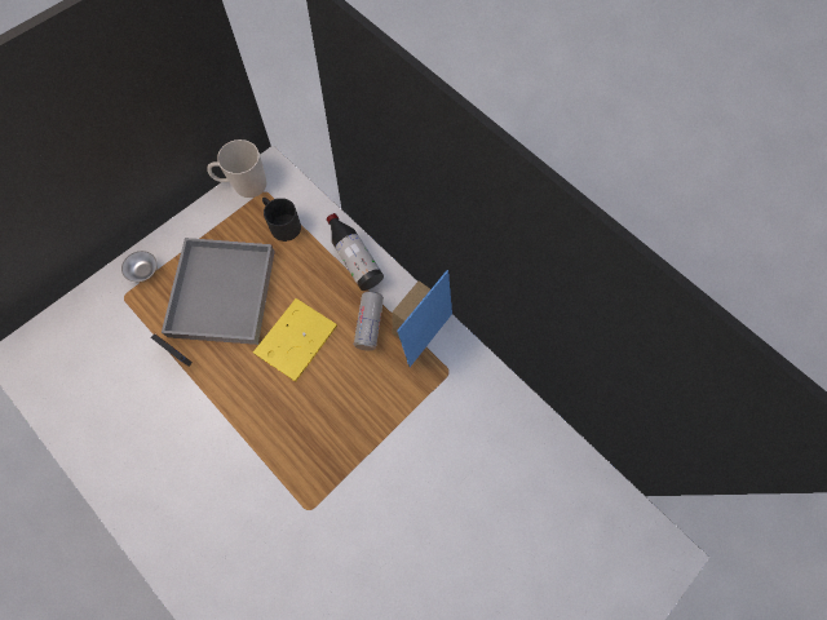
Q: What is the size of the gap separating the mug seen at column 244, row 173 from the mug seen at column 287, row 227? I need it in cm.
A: 4.3
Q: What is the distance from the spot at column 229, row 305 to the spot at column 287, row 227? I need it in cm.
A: 23.4
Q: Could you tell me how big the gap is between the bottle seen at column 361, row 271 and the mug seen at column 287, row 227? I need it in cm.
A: 6.8
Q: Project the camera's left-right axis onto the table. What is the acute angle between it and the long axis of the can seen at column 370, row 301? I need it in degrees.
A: 83
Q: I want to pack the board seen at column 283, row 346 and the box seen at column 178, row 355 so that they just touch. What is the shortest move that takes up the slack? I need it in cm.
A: 14.0
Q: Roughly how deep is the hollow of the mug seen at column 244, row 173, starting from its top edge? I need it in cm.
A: 11.4
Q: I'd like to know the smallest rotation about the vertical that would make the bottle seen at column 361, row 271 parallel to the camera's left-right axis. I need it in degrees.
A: 59
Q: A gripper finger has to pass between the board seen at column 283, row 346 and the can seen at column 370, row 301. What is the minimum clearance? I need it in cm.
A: 5.0
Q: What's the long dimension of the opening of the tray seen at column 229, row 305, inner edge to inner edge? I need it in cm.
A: 23.3
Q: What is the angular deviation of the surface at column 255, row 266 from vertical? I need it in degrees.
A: 90
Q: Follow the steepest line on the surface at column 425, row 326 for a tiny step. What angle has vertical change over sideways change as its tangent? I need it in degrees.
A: 79
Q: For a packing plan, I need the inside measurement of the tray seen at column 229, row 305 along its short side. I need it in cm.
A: 20.0
